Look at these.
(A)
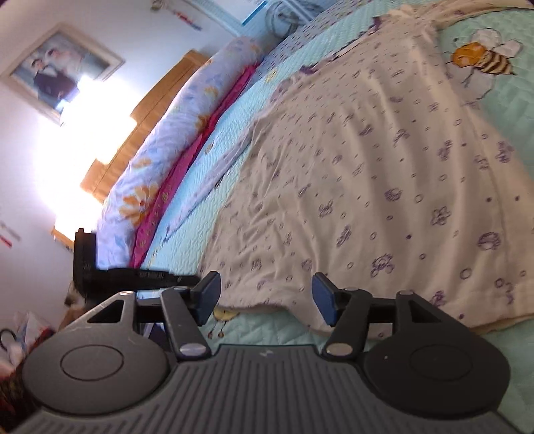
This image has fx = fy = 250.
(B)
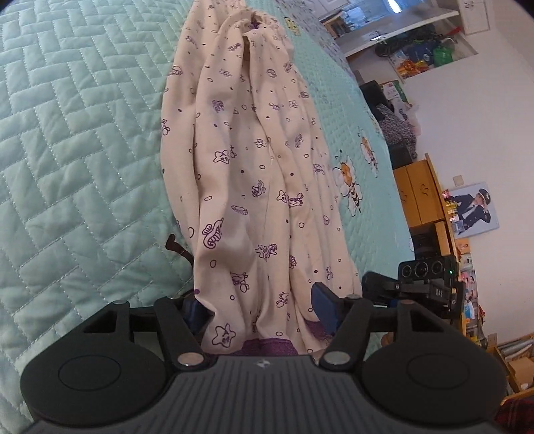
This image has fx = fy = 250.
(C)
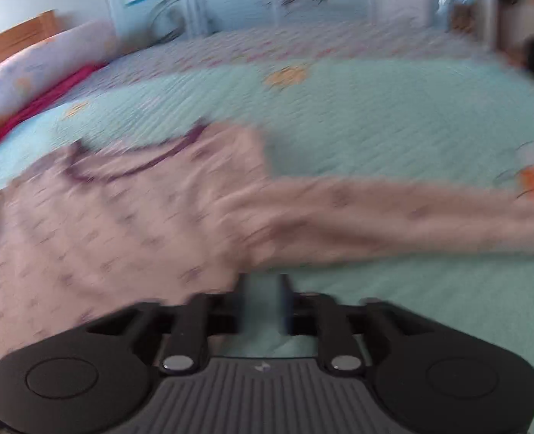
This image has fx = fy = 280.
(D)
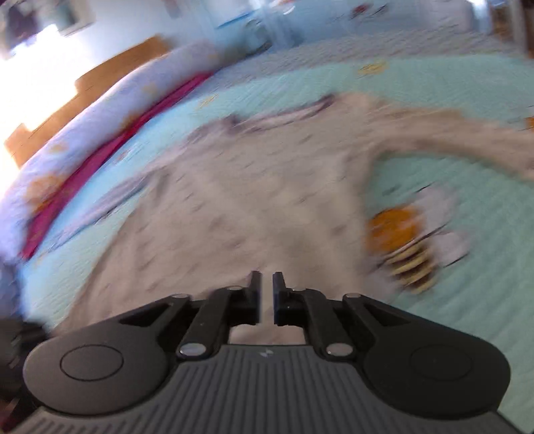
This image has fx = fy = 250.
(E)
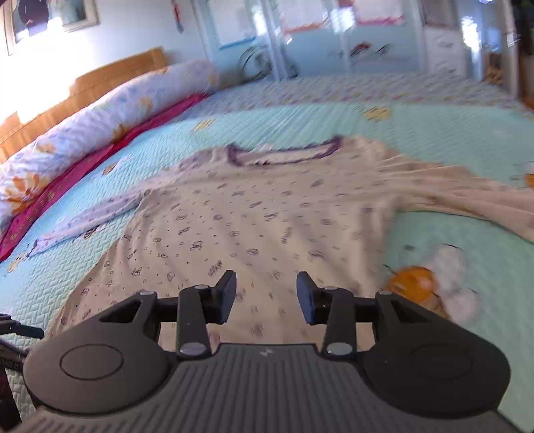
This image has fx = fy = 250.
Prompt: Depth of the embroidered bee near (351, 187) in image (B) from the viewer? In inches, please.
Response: 15.9 in

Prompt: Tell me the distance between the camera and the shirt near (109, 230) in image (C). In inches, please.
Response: 9.5 in

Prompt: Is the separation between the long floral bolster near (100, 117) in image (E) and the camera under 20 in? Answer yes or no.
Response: no

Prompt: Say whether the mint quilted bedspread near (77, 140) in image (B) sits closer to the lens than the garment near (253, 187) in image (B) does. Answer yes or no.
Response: yes

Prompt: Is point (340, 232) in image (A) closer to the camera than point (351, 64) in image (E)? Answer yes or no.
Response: yes

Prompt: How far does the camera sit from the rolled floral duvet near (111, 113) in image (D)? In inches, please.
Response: 33.5 in

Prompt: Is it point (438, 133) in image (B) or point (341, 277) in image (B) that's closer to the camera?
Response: point (341, 277) in image (B)

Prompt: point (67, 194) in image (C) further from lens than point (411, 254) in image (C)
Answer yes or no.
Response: yes

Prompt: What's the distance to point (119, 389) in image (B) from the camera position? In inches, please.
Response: 1.7 in

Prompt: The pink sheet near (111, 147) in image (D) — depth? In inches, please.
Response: 32.3 in

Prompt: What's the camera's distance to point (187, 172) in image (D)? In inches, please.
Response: 15.1 in

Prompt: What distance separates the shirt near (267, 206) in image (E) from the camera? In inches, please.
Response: 12.0 in

